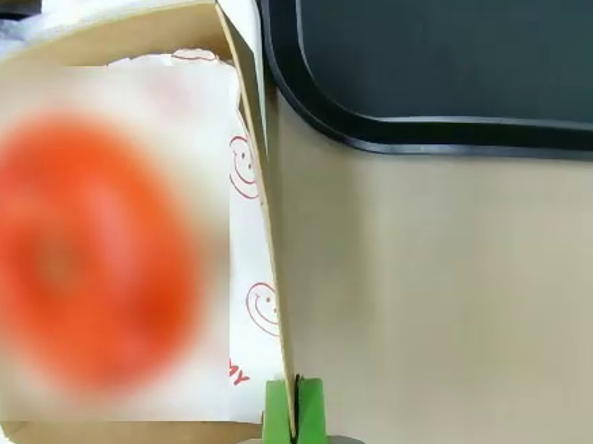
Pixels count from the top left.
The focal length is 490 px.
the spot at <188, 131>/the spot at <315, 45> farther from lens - the spot at <315, 45>
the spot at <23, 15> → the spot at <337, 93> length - 0.184 meters
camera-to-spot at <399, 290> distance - 0.245 meters
